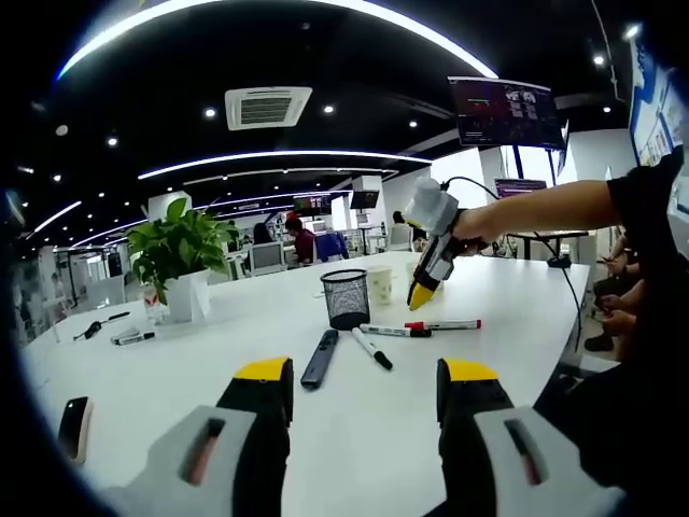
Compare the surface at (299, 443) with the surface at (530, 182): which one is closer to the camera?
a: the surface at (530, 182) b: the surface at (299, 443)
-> b
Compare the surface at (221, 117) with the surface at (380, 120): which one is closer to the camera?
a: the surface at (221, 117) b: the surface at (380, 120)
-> a
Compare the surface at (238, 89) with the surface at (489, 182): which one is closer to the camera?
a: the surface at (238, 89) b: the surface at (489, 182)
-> a
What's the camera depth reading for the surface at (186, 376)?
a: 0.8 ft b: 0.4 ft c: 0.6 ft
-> a
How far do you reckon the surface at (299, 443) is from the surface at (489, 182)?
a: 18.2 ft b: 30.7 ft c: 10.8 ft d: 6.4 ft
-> a
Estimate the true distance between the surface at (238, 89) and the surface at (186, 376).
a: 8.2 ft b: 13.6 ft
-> a
